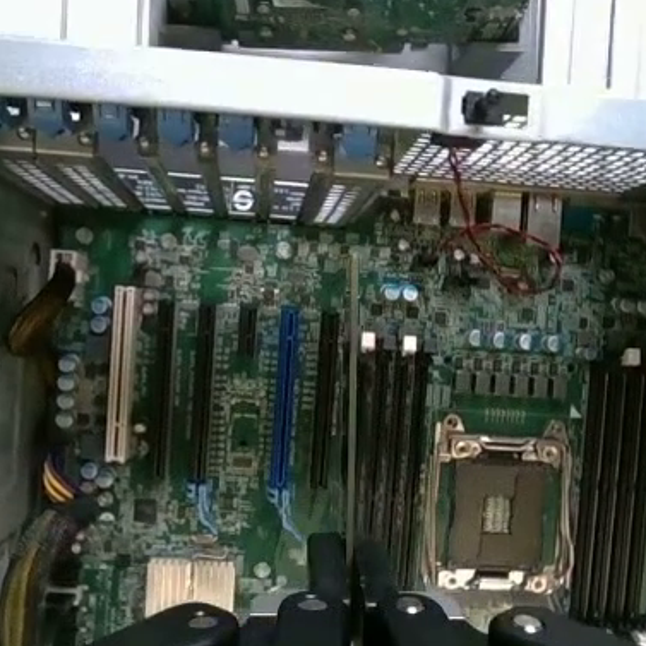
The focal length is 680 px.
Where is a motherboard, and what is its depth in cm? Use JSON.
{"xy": [269, 386], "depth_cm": 34.8}
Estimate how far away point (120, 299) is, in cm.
33.1
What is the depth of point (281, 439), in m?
0.346
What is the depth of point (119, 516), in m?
0.344
